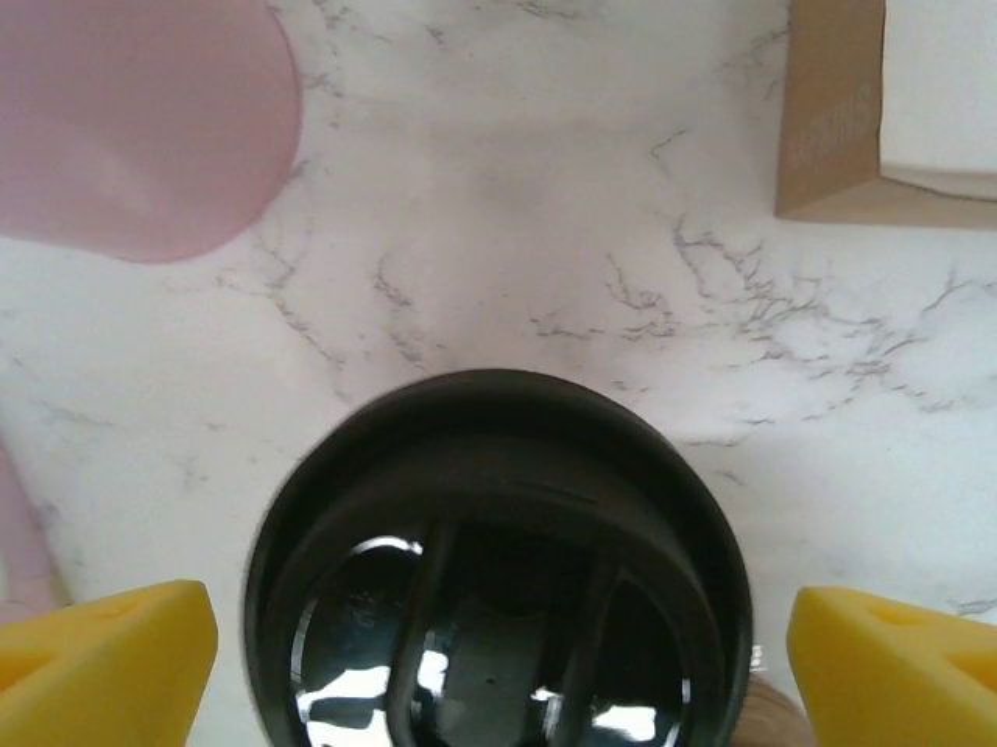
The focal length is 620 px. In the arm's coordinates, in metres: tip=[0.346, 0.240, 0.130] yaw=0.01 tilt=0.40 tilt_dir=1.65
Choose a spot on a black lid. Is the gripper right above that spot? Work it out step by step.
Black lid: pixel (499, 545)
Where the gripper would land: (501, 611)
Offset right in the picture ≈ 0.000 m
Offset up in the picture ≈ 0.012 m
Picture right, in the arm's axes = (cos(yaw), sin(yaw)) = (cos(0.01), sin(0.01)) = (1.000, 0.010)
Picture up, in the arm's axes = (-sin(yaw), cos(yaw)) = (-0.010, 1.000)
Move = offset right · picture right + offset up · picture up = 0.000 · (1.000, 0.010) + 0.012 · (-0.010, 1.000) = (0.000, 0.012) m
New position = tip + move = (0.346, 0.240) + (0.000, 0.012) = (0.346, 0.252) m
Distance to move = √(0.000² + 0.012²) = 0.012 m
Lined up (within 0.02 m)? 0.012 < 0.02, so yes
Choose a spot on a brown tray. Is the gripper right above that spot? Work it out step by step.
Brown tray: pixel (829, 109)
Where the gripper would land: (501, 611)
Offset right in the picture ≈ 0.089 m
Offset up in the picture ≈ 0.107 m
Picture right, in the arm's axes = (cos(yaw), sin(yaw)) = (cos(0.01), sin(0.01)) = (1.000, 0.010)
Picture up, in the arm's axes = (-sin(yaw), cos(yaw)) = (-0.010, 1.000)
Move = offset right · picture right + offset up · picture up = 0.089 · (1.000, 0.010) + 0.107 · (-0.010, 1.000) = (0.088, 0.108) m
New position = tip + move = (0.346, 0.240) + (0.088, 0.108) = (0.434, 0.348) m
Distance to move = √(0.088² + 0.108²) = 0.139 m
Lined up (within 0.02 m)? 0.139 ≥ 0.02, so no
